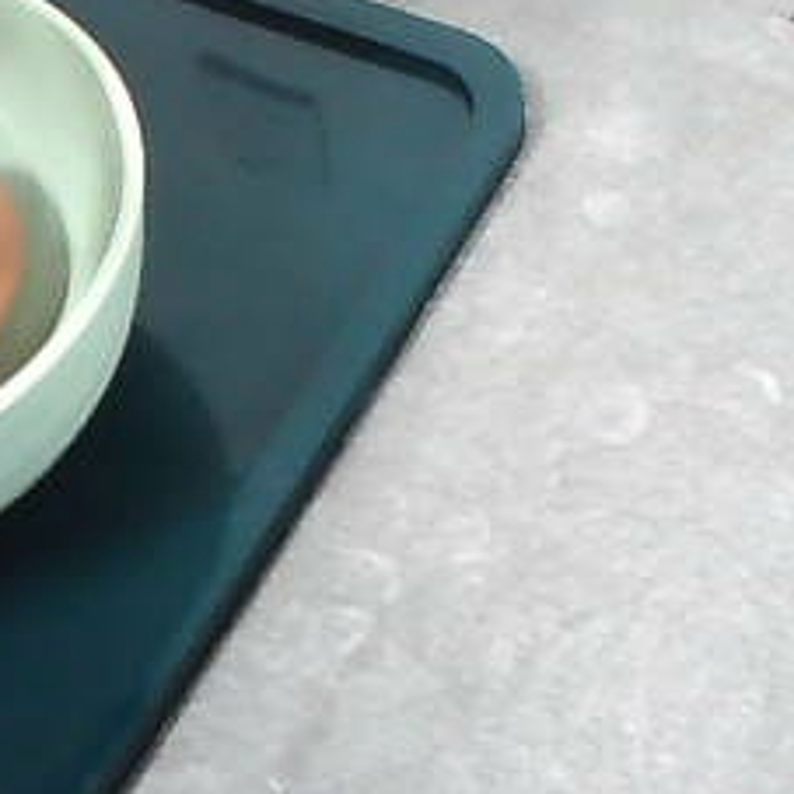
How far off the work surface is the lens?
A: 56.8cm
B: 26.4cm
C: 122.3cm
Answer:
B
